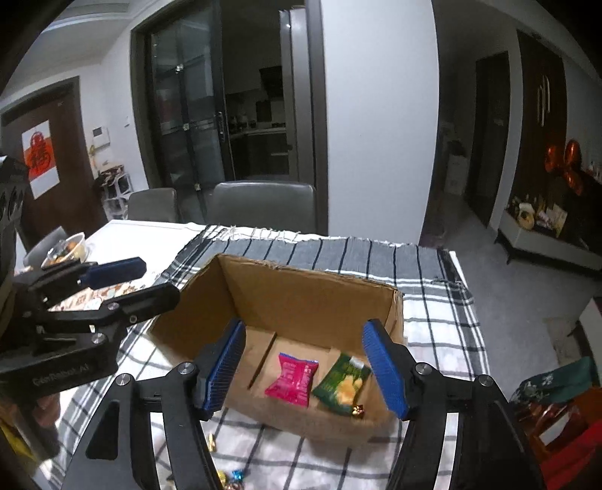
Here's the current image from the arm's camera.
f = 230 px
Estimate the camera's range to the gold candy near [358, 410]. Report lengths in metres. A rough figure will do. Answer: 0.24 meters
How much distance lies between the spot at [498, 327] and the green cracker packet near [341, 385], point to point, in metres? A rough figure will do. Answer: 1.47 meters
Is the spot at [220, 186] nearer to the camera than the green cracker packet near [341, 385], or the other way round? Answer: The green cracker packet near [341, 385]
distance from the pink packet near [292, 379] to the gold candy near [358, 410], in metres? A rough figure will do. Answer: 0.09 meters
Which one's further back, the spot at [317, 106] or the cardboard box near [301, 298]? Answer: The spot at [317, 106]
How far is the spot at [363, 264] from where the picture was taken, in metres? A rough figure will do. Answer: 0.51 meters
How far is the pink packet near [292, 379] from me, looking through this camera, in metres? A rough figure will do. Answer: 0.27 meters
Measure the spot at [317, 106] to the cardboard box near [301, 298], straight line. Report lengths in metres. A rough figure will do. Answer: 1.16 meters
